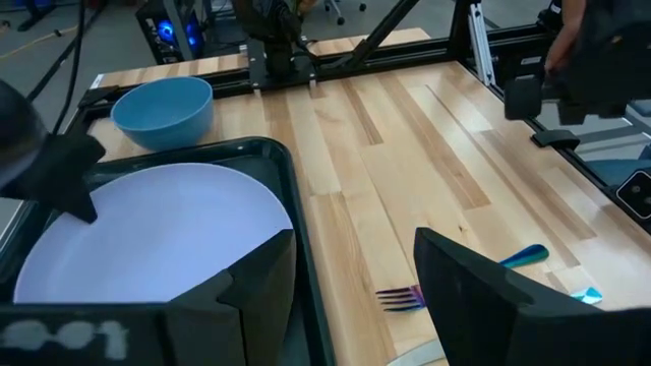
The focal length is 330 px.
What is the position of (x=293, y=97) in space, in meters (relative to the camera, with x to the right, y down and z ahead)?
(-0.064, -0.166, 0.614)

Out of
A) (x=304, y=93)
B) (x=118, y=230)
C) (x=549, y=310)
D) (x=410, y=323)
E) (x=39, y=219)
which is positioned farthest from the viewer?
(x=304, y=93)

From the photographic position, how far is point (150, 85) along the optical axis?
0.536 meters

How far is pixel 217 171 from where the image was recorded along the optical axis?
15.12 inches

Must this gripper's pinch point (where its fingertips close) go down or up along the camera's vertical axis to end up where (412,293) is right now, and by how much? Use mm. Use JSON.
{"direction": "down", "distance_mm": 90}

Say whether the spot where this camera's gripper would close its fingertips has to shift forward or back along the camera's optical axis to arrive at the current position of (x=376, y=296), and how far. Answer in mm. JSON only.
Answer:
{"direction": "forward", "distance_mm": 226}

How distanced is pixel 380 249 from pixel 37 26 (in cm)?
465.3

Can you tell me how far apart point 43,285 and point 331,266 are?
0.926 feet

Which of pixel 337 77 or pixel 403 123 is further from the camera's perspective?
pixel 337 77

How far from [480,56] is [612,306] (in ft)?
1.514

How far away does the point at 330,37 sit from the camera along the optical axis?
2769 mm

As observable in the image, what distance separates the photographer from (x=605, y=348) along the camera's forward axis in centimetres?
4.2

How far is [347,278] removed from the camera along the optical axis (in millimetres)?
352

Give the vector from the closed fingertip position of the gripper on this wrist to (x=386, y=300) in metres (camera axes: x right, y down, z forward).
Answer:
(0.049, 0.096, 0.222)

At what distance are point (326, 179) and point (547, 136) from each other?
0.334 metres

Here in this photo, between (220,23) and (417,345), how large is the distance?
3.091 metres

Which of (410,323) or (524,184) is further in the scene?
(524,184)

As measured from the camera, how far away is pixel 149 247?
37.9 centimetres

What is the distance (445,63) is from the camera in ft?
2.206

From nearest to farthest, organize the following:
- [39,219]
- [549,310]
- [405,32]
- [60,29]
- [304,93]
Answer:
[549,310]
[39,219]
[304,93]
[405,32]
[60,29]

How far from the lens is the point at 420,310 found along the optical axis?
0.323 m

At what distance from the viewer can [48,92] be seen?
2.489 meters

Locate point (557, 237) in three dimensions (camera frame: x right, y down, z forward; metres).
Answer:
(0.262, 0.058, 0.371)

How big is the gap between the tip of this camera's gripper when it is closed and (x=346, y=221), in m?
0.297

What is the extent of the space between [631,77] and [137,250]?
1.645ft

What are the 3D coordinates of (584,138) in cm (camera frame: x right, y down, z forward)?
(138.5, -25.6, 175.8)

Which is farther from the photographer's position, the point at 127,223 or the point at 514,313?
the point at 127,223
